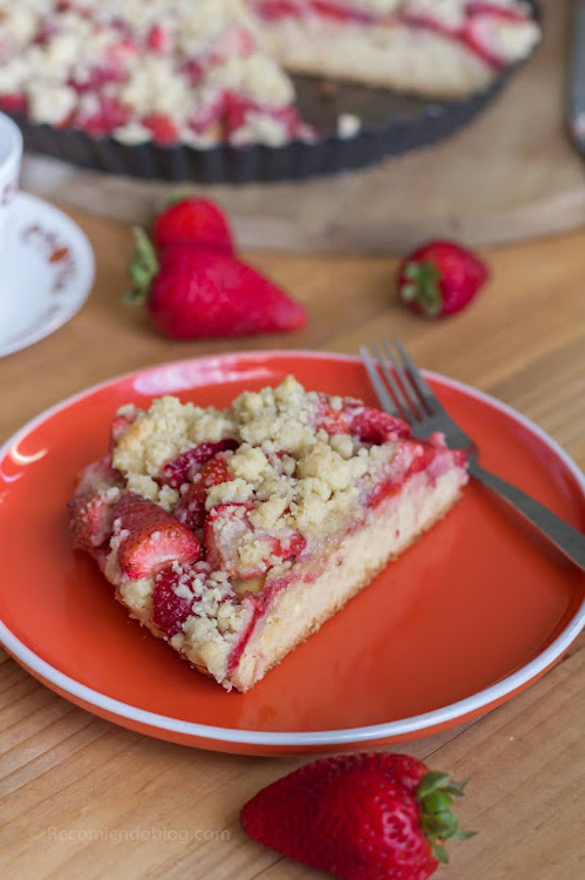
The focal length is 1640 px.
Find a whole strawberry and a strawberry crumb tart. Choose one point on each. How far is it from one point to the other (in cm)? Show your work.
Whole strawberry: at (208, 293), depth ≈ 60.0 cm
Strawberry crumb tart: at (256, 517), depth ≈ 46.5 cm
Offset across the image ≈ 7.8 cm
Depth offset = 60.0 − 46.5 = 13.5 cm
Straight-line distance = √(offset across the image² + depth offset²) = √(7.8² + 13.5²) = 15.6 cm
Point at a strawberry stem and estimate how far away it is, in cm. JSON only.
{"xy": [440, 811], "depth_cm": 40.3}
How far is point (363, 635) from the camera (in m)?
0.481
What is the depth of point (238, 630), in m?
0.449
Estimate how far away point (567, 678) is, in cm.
48.0
